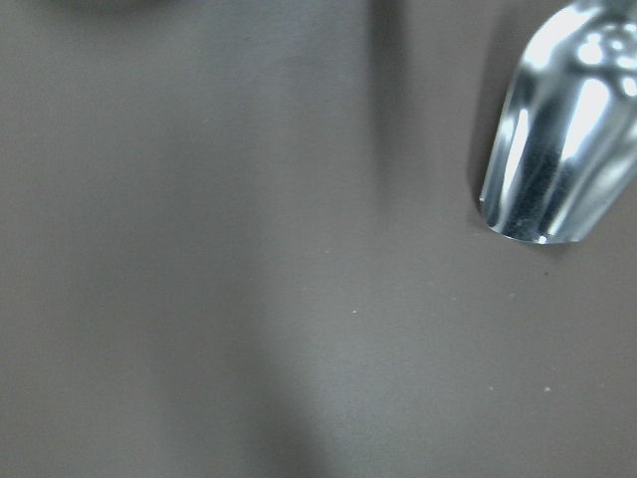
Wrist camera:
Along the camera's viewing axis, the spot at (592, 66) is 27.0 centimetres out.
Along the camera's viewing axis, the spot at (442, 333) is 31.0 centimetres out.
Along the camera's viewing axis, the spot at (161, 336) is 30.7 centimetres out.
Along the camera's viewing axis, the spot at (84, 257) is 30.2 centimetres out.
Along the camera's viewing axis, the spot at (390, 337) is 31.0 centimetres out.
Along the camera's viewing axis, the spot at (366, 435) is 31.4 centimetres out.
